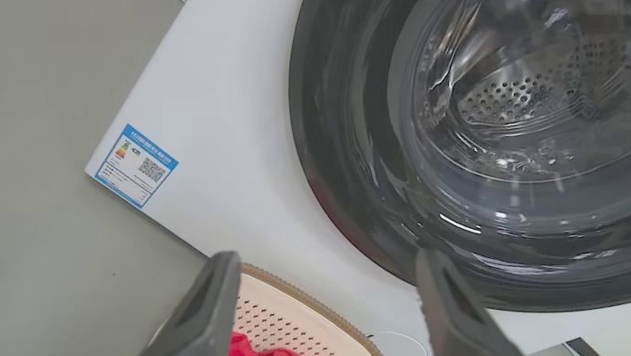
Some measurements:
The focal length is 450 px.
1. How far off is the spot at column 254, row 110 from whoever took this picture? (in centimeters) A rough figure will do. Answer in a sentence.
The camera is separated from the spot at column 254, row 110 by 45 cm.
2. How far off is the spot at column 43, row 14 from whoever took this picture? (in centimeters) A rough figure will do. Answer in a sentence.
The camera is separated from the spot at column 43, row 14 by 68 cm.
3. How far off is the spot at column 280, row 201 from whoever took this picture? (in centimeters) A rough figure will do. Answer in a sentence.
The camera is separated from the spot at column 280, row 201 by 52 cm.
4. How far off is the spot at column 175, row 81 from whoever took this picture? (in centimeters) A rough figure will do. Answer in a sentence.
The camera is separated from the spot at column 175, row 81 by 45 cm.
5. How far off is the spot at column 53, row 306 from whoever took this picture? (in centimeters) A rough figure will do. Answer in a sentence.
The camera is separated from the spot at column 53, row 306 by 48 cm.
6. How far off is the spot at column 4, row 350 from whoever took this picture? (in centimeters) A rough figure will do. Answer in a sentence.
The camera is separated from the spot at column 4, row 350 by 43 cm.
